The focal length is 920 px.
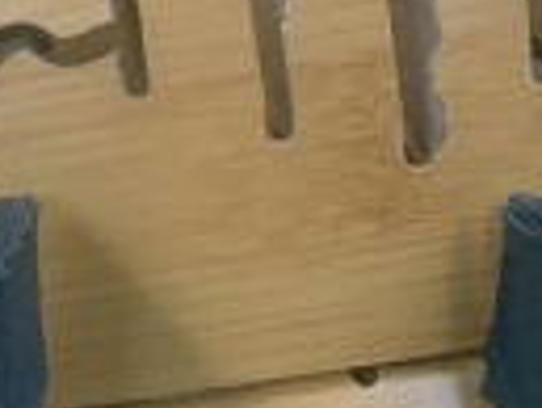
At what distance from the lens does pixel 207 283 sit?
10.4cm

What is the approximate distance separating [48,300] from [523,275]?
46 millimetres

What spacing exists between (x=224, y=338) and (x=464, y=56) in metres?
0.041

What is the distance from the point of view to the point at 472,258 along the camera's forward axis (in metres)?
0.100

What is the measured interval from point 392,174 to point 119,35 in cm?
3.4

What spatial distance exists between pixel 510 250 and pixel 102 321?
42mm

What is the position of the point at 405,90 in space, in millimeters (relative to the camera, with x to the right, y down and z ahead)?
(14, -12, 102)

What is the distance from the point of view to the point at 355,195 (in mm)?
103

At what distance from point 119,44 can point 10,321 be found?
35mm

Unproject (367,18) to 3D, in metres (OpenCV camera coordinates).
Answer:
(0.010, -0.020, 0.100)

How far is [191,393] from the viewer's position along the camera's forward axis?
0.357ft

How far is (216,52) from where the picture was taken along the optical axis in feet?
0.325

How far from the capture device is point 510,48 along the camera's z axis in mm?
97

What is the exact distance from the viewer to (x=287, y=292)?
10.5 centimetres

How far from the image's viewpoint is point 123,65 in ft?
0.323

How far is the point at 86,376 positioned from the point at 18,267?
0.99 inches

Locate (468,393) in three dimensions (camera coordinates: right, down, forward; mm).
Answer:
(22, 22, 107)

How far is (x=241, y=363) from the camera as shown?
0.348ft
